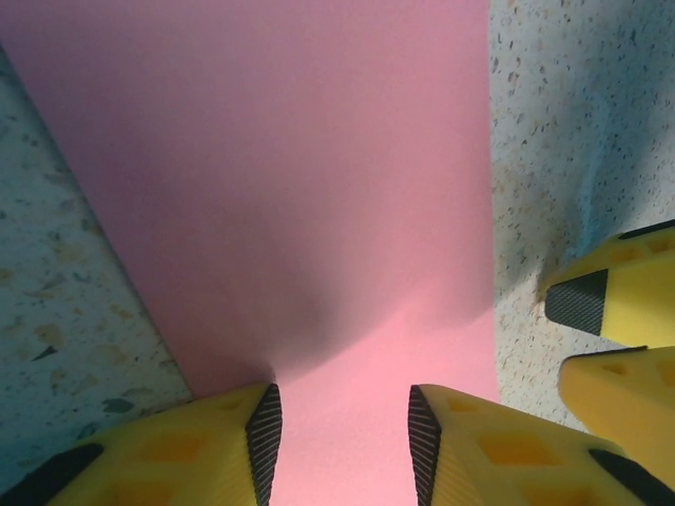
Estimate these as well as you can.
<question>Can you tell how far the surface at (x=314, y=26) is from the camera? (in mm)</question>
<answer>Close to 73 mm.</answer>
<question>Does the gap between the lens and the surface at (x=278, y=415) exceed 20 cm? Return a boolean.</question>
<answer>False</answer>
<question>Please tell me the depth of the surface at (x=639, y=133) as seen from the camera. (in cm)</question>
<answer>It's 17.2 cm away.</answer>
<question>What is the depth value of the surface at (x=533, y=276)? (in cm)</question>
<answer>Looks like 15.2 cm.</answer>
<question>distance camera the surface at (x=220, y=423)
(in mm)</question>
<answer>70 mm from the camera.</answer>
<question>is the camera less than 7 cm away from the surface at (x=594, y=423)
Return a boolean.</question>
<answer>False</answer>
